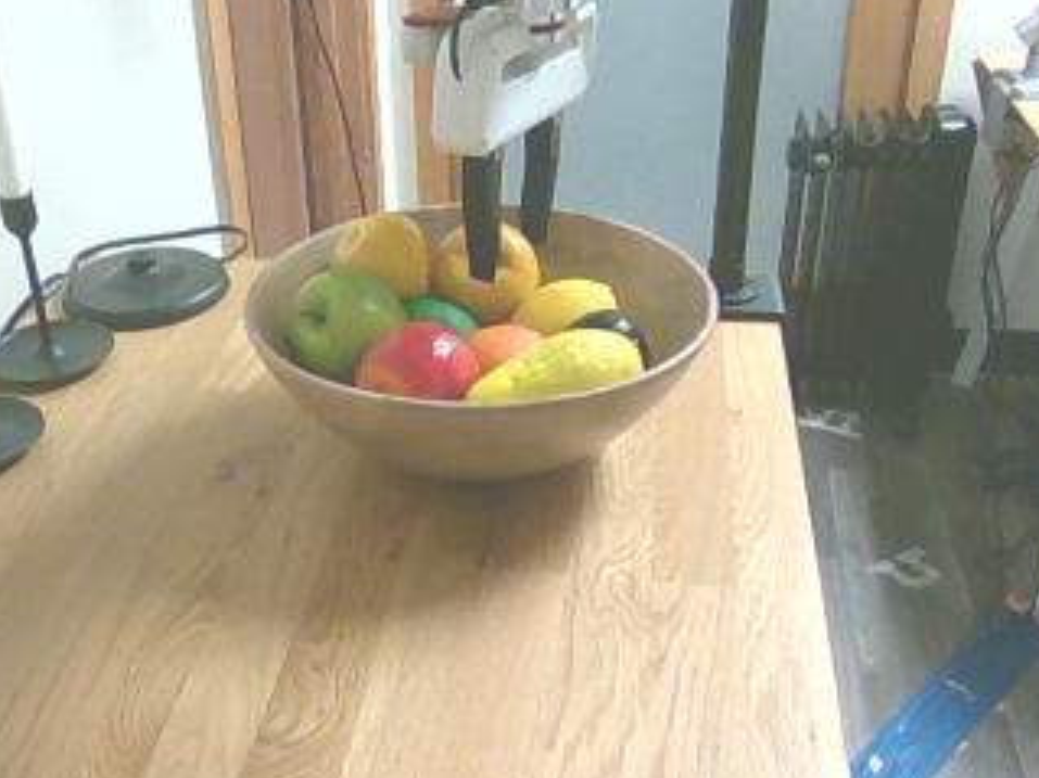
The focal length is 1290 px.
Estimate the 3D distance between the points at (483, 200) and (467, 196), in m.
0.01
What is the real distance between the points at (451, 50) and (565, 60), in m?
0.15
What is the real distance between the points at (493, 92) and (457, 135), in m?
0.03
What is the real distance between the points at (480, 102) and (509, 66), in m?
0.05
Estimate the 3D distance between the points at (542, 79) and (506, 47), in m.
0.07
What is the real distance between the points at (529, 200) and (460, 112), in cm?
17.0
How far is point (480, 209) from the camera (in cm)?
85.6
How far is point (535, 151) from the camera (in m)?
0.92
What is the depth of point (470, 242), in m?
0.88
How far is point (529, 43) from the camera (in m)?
0.83
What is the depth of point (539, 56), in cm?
85.3
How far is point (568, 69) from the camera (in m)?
0.90
